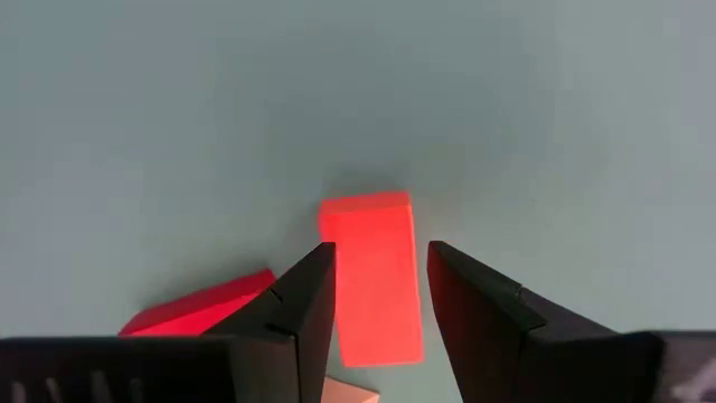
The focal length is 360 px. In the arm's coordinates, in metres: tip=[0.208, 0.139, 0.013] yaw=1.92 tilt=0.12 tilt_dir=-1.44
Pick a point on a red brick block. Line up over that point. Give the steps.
Red brick block: pixel (369, 275)
Spot straight below the gripper: (390, 246)
Gap right in the picture ~ -0.006 m
Gap up in the picture ~ -0.011 m
Picture right, in the arm's axes = (cos(yaw), sin(yaw)) = (cos(1.92), sin(1.92)) = (-0.342, 0.940)
Picture up, in the arm's axes = (-sin(yaw), cos(yaw)) = (-0.940, -0.342)
Move = gap right * picture right + gap up * picture up = -0.006 * (-0.342, 0.940) + (-0.011) * (-0.940, -0.342) = (0.012, -0.002) m
Target = tip + move = (0.208, 0.139) + (0.012, -0.002) = (0.220, 0.137) m
Length of the move = sqrt(0.012**2 + (-0.002)**2) = 0.012 m
Lined up before moving (within 0.02 m)? 0.012 < 0.02, so yes
